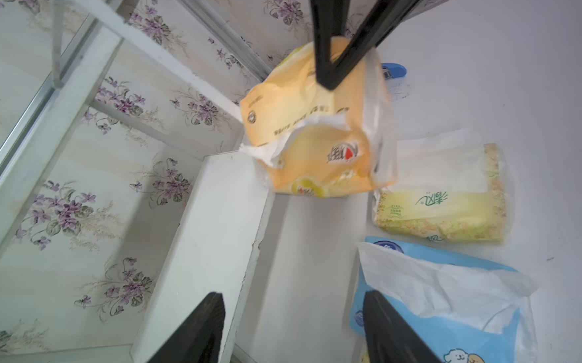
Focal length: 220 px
### Tell me: the point at (409, 223) or the blue tissue pack @ (441, 306), which is nearer the camera?
blue tissue pack @ (441, 306)

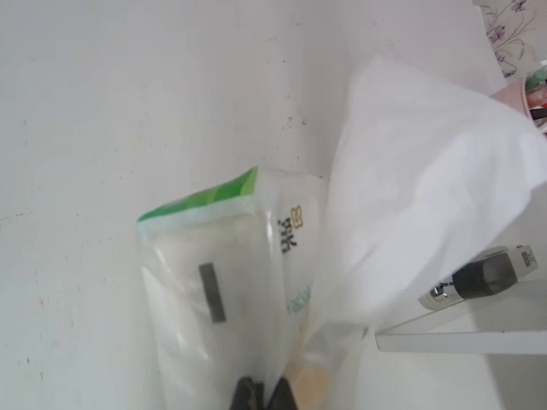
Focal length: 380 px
### Tell me: the point at (101, 285) or the point at (278, 87), which is nearer the camera?
point at (101, 285)

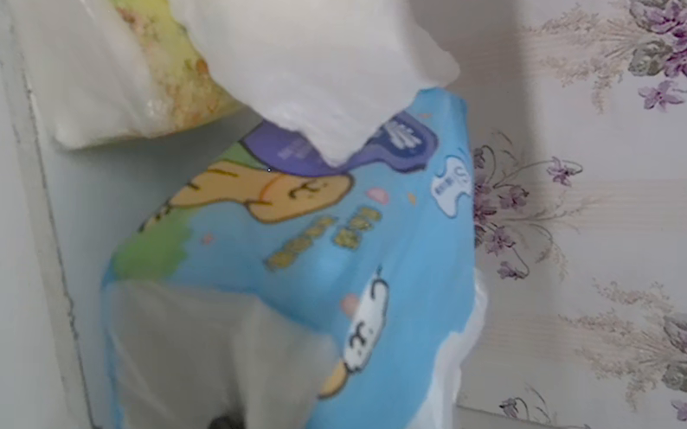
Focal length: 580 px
### Tell me: the point at (613, 365) or the point at (112, 208), which is nearer the camera?
point at (112, 208)

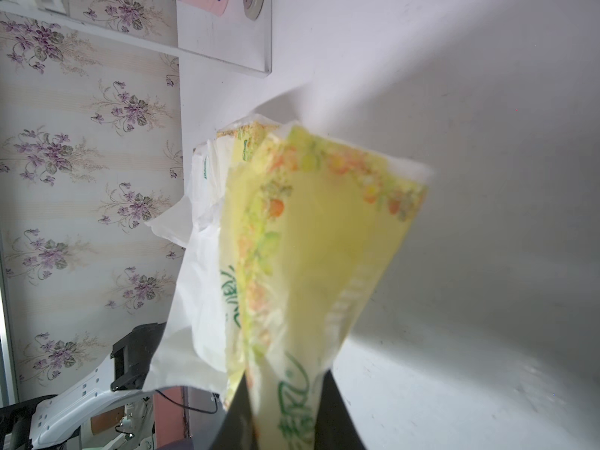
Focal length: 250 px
### Tell me: the point at (529, 128) or the point at (97, 185), which is nearer the camera?
point at (529, 128)

